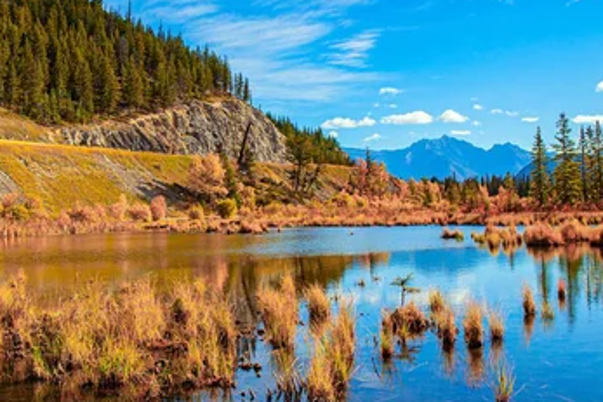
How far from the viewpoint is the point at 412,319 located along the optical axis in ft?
50.6

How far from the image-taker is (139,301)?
569 inches

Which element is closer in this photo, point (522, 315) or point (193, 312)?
point (193, 312)

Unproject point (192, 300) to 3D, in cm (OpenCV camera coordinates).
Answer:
(-295, 267, 1543)

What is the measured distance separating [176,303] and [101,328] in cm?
331

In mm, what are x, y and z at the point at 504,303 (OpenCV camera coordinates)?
(6061, 3128, 18400)

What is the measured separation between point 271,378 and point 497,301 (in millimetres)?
9865

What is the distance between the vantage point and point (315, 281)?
24109 mm

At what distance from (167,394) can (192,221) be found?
64.6 m

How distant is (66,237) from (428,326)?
43.2m

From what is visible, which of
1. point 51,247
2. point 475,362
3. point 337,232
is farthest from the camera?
point 337,232

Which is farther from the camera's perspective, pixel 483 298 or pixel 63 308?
pixel 483 298

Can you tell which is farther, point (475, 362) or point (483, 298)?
point (483, 298)

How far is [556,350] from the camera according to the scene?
1324cm

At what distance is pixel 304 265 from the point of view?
30281 mm

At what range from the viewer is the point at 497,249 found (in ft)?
120

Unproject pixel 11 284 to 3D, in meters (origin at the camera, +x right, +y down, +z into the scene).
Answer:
(-9.32, 2.68, 17.83)

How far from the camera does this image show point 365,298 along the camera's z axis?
64.6ft

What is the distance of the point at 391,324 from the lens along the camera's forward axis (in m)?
15.2

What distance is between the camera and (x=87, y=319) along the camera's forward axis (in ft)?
42.8

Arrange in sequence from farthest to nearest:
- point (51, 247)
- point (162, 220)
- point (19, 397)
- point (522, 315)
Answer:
1. point (162, 220)
2. point (51, 247)
3. point (522, 315)
4. point (19, 397)

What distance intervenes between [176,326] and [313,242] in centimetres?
3353

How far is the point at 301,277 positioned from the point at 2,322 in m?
13.6
